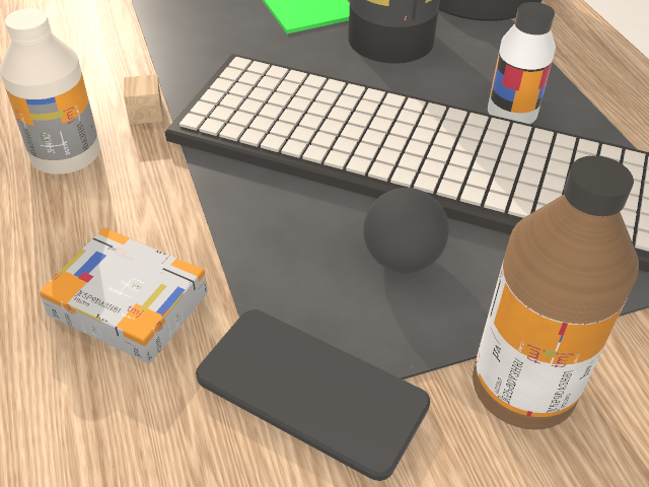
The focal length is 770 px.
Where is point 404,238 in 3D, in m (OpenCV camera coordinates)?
(0.054, -0.003, 0.526)

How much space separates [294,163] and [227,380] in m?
0.21

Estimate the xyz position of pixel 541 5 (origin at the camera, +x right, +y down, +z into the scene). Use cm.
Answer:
(18.0, -19.8, 64.0)

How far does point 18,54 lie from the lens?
573 millimetres

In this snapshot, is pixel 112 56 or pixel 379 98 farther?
pixel 112 56

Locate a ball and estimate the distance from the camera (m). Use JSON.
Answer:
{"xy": [406, 229], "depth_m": 0.525}

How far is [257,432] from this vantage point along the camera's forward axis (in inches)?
18.86

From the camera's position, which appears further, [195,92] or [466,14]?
[466,14]

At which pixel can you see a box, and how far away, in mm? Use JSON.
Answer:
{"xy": [125, 293], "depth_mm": 519}

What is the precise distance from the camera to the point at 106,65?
2.466 feet

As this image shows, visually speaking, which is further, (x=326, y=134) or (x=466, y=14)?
(x=466, y=14)

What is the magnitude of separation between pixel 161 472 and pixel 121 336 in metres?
0.10

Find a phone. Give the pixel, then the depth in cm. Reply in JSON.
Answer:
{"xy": [315, 393], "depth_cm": 48.6}

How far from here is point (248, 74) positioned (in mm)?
710

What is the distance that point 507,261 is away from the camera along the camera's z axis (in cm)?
41.7

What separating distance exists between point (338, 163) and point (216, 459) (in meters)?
0.26

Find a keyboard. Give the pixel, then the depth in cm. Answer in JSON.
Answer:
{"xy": [395, 145], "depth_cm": 64.3}

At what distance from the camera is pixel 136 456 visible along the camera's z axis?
0.47 metres

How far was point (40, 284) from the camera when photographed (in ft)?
1.83

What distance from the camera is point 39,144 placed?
0.62 m

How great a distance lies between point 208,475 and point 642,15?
2316mm
